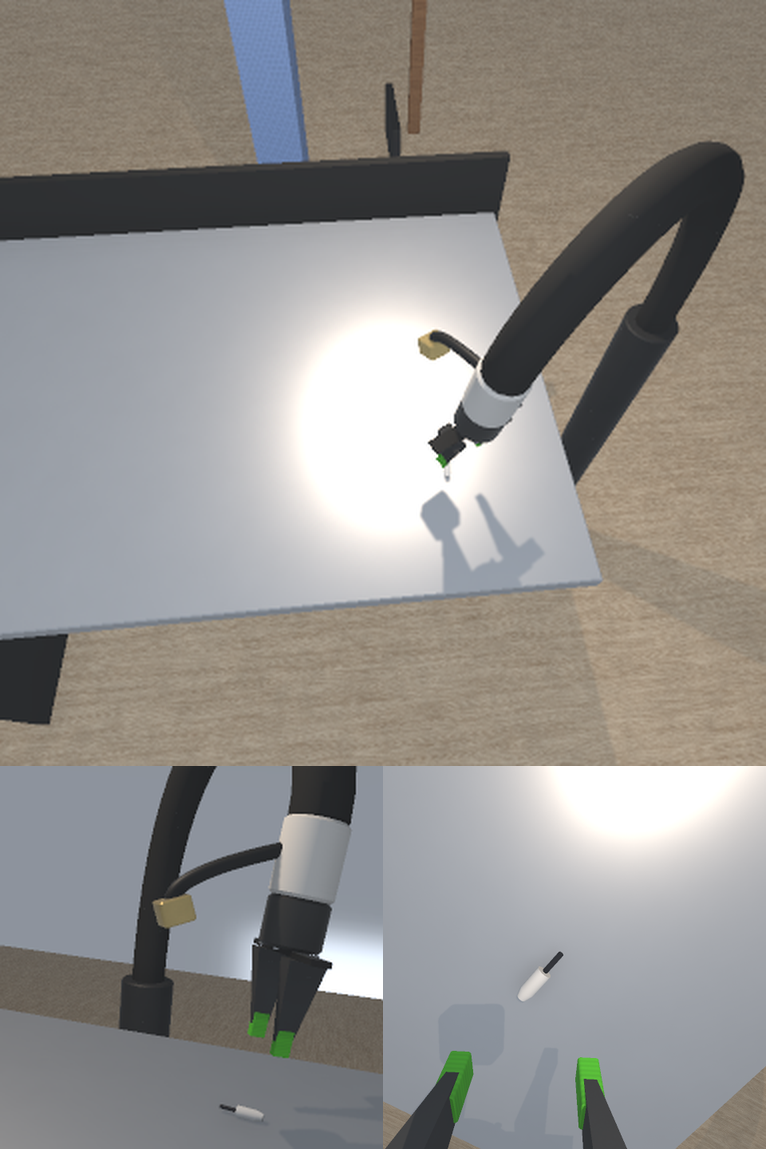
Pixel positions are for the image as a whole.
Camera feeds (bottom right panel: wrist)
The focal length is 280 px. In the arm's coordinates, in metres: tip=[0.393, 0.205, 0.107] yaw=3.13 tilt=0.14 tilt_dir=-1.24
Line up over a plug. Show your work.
Plug: pixel (537, 979)
Where the gripper would land: (539, 995)
Gap right in the picture ≈ -0.001 m
Gap up in the picture ≈ 0.017 m
Picture right, in the arm's axes = (cos(yaw), sin(yaw)) = (cos(3.13), sin(3.13)) = (-1.000, 0.012)
Picture up, in the arm's axes = (-sin(yaw), cos(yaw)) = (-0.012, -1.000)
Move = gap right × picture right + gap up × picture up = -0.001 × (-1.000, 0.012) + 0.017 × (-0.012, -1.000) = (0.001, -0.017) m
New position = tip + move = (0.393, 0.205) + (0.001, -0.017) = (0.394, 0.188) m
Distance to move = √(0.001² + (-0.017)²) = 0.017 m
Lined up before moving (within 0.02 m)? 0.017 < 0.02, so yes
